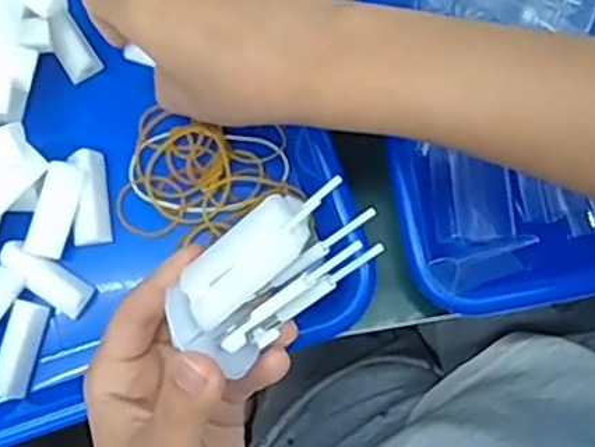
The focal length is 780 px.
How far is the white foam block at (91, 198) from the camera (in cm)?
38.6
